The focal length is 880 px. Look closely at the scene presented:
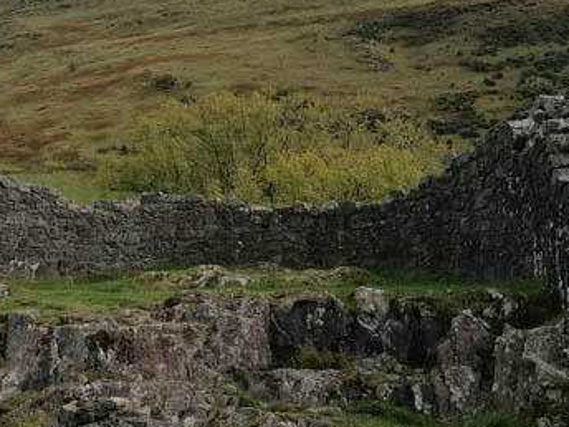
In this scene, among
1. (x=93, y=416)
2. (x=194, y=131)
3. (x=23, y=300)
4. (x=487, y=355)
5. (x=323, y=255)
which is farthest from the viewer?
(x=194, y=131)

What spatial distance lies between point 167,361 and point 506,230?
7459mm

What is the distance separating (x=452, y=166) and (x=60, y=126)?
2318 inches

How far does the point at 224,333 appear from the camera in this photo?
17409 millimetres

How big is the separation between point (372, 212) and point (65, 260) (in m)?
9.28

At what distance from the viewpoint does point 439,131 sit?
242 feet

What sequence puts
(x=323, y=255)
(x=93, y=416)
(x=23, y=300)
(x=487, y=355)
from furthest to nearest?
(x=323, y=255) > (x=23, y=300) > (x=487, y=355) > (x=93, y=416)

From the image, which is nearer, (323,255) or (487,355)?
(487,355)

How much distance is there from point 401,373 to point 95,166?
48.0m

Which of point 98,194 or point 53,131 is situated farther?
point 53,131

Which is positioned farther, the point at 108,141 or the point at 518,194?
the point at 108,141

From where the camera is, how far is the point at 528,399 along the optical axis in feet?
44.6

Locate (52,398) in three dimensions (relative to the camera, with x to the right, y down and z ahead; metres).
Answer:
(-4.41, 3.51, 16.17)

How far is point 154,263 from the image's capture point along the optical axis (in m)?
27.4

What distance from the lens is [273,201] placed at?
39447 millimetres

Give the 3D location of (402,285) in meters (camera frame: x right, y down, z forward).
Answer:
(2.70, 1.69, 20.94)

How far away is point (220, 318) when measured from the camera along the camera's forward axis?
17640 millimetres

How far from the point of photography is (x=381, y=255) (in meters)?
25.9

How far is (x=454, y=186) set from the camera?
22086mm

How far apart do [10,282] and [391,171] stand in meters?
19.2

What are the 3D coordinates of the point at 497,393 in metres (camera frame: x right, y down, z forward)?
(3.35, 2.88, 14.49)

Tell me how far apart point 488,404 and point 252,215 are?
14039mm

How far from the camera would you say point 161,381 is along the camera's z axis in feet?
53.8
